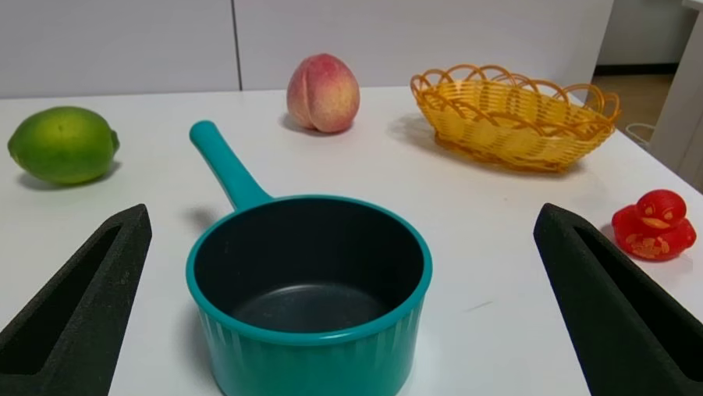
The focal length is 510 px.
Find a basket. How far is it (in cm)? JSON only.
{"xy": [511, 119], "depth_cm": 39.4}
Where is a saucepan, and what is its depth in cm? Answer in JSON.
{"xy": [308, 309], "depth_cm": 29.0}
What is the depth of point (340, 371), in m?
0.20
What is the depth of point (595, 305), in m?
0.09
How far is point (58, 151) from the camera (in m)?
0.40
